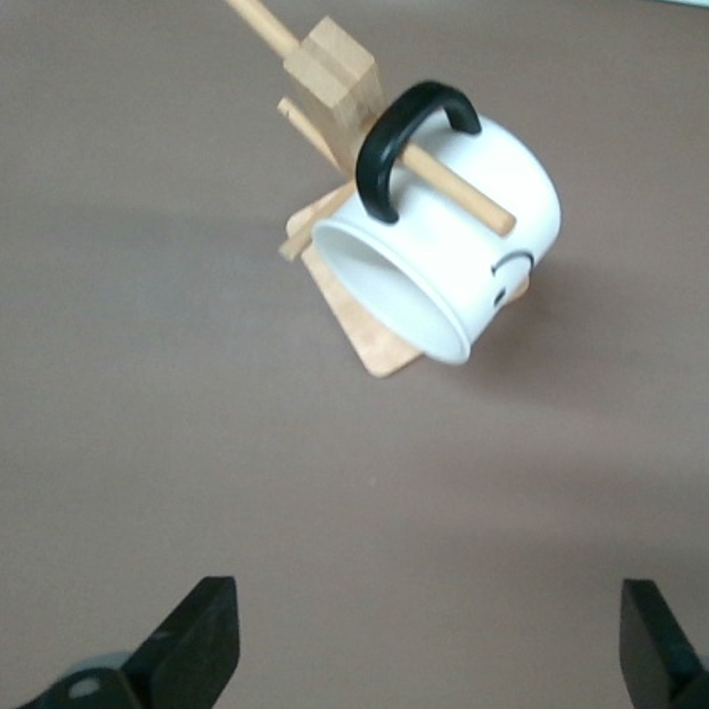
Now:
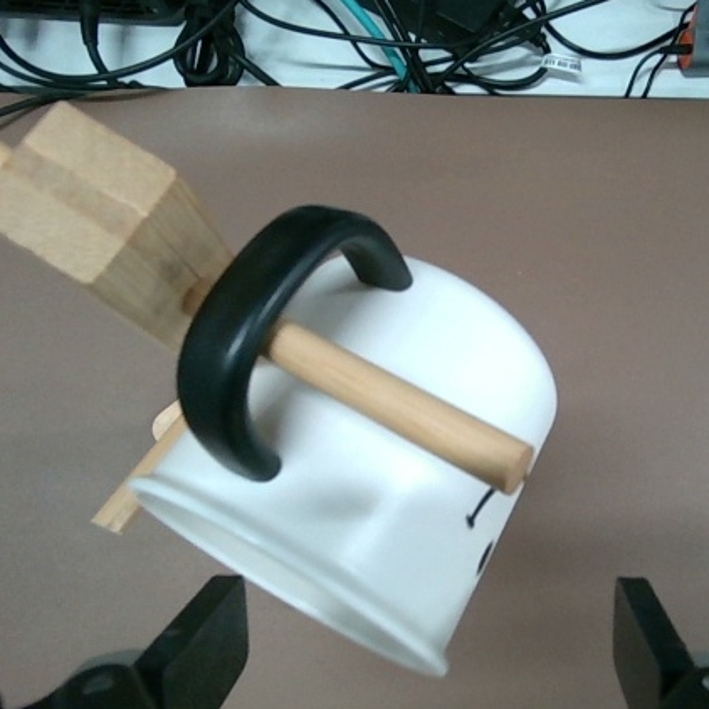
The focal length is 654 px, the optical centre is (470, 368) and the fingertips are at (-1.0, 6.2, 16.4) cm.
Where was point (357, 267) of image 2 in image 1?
[450, 119]
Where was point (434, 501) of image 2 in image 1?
[474, 254]
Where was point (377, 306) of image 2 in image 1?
[458, 142]
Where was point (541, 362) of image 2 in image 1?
[552, 192]
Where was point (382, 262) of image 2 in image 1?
[465, 118]
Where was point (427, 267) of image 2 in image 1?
[492, 123]
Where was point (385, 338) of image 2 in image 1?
[459, 159]
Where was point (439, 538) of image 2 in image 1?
[474, 273]
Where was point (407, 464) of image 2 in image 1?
[462, 229]
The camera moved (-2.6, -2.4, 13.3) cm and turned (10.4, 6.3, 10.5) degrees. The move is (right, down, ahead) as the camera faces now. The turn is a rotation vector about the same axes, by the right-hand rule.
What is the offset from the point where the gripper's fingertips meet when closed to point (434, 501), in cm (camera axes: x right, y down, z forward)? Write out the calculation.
Match in image 1: (474, 254)
Lens distortion: small
Without the rotation = (474, 254) rotated by (-10.4, -6.3, -10.5) degrees = (393, 381)
Disparity in y = 381 - 501 = -120 px
Pixels from centre = 381 - 368 = 13 px
Depth = (focal length * move down - pixels from centre * move ahead) / disparity = (654 * (-2.4) - 13 * 13.3) / (-120) = (-1569.6 - 172.9) / (-120) = -1742.5 / (-120) = 14.5 cm
Right of the camera = (x - centre x) * depth / focal length = (434 - 470) * 14.5 / 654 = -0.8 cm
Down from the camera = (y - centre y) * depth / focal length = (501 - 368) * 14.5 / 654 = 2.9 cm
Offset = (right, down, depth) - fingertips = (-0.8, 2.9, 14.5) - (-1.0, 6.2, 16.4) = (0.2, -3.3, -1.9) cm
Between the fingers? no
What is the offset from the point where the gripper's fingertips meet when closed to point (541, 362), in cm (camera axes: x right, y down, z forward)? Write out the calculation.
Match in image 1: (552, 192)
Lens distortion: small
Without the rotation = (552, 192) rotated by (-10.4, -6.3, -10.5) degrees = (457, 310)
Disparity in x = 457 - 541 = -84 px
Pixels from centre = 457 - 470 = -13 px
Depth = (focal length * move right - pixels from centre * move ahead) / disparity = (654 * (-2.6) - (-13) * 13.3) / (-84) = (-1700.4 - (-172.9)) / (-84) = -1527.5 / (-84) = 18.2 cm
Right of the camera = (x - centre x) * depth / focal length = (541 - 470) * 18.2 / 654 = 2.0 cm
Down from the camera = (y - centre y) * depth / focal length = (362 - 368) * 18.2 / 654 = -0.2 cm
Offset = (right, down, depth) - fingertips = (2.0, -0.2, 18.2) - (-1.0, 6.2, 16.4) = (3.0, -6.4, 1.8) cm
Between the fingers? no
